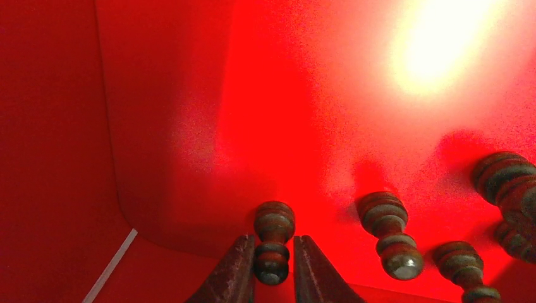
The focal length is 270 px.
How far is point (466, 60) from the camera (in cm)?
7.4
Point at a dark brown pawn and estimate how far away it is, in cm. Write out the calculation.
Position in the image: (382, 211)
Edge pixels: (372, 193), (413, 278)
Size in pixels = √((413 − 372)² + (278 − 193)²) = 94 px
Real size ≈ 2.9 cm
Depth = focal length × real size / size in pixels = 270 × 2.9 / 94 = 8.3 cm
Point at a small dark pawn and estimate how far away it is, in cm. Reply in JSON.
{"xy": [458, 261], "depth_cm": 10.2}
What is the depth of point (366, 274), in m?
0.118
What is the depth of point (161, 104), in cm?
8.7
